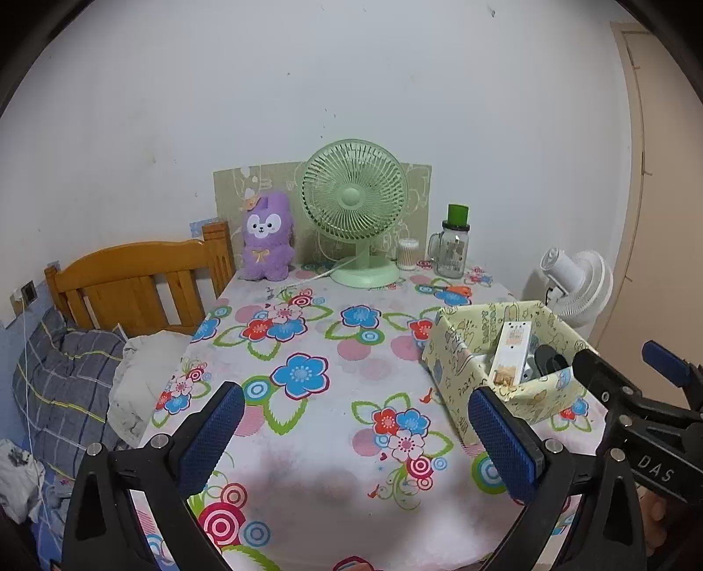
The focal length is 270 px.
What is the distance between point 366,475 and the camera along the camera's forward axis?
0.241 m

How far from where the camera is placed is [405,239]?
0.710m

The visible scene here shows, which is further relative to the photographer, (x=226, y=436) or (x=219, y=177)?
(x=219, y=177)

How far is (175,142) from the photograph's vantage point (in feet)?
1.712

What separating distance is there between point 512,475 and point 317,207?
526mm

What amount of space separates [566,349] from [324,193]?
0.494 m

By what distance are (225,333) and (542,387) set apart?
490mm

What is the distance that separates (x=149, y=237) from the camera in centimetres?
64.0

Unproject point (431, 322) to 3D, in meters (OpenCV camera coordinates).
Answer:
(0.144, 0.028, 0.491)

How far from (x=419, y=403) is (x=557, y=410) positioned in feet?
0.640

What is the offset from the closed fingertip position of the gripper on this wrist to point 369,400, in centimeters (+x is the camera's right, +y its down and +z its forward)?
(1.9, 8.5, 20.3)

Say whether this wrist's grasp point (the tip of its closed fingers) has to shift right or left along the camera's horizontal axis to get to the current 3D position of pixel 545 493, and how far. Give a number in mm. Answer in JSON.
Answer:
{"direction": "right", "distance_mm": 49}

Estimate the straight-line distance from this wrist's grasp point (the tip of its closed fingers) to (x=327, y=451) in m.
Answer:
0.187

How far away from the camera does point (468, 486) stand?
0.218 meters

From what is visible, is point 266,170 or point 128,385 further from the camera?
point 266,170

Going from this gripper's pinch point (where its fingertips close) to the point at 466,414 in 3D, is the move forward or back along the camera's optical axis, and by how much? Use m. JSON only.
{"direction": "forward", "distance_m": 0.126}

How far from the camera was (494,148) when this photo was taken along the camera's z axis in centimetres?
62.6

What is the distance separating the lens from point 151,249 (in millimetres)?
626

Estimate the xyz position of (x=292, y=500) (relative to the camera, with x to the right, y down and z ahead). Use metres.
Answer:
(-0.061, 0.190, 0.212)

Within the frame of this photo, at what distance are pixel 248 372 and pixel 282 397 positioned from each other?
0.249 feet

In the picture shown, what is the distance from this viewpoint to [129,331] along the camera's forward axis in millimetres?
739

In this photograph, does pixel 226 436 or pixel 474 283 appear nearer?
pixel 226 436

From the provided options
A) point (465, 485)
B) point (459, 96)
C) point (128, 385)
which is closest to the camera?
point (465, 485)

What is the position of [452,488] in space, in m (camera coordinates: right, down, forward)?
(0.101, 0.186, 0.218)

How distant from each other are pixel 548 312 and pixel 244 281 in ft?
2.177

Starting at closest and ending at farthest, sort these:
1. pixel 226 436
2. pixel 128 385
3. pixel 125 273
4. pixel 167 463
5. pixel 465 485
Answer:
pixel 167 463, pixel 226 436, pixel 465 485, pixel 128 385, pixel 125 273

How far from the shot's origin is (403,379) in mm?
367
